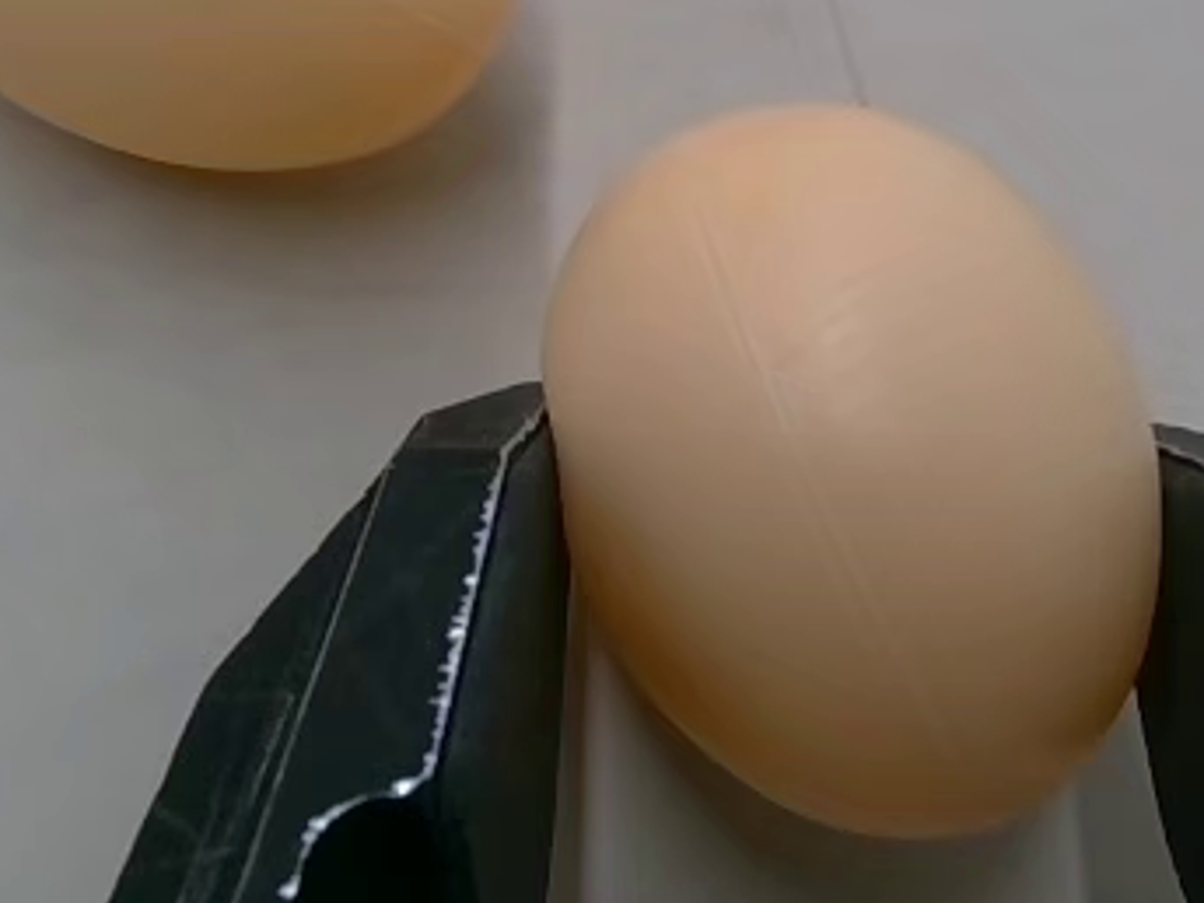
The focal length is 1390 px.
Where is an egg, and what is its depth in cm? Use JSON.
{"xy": [848, 414], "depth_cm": 7.6}
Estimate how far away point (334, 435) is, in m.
0.10
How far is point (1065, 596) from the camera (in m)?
0.08
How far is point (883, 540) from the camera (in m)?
0.07
